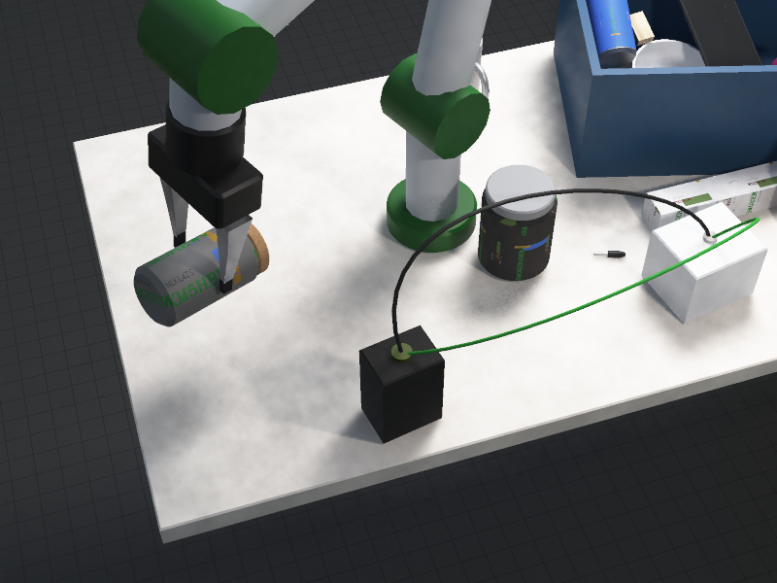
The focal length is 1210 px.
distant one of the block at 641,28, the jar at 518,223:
the block
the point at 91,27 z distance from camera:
2.99 m
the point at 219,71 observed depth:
1.02 m
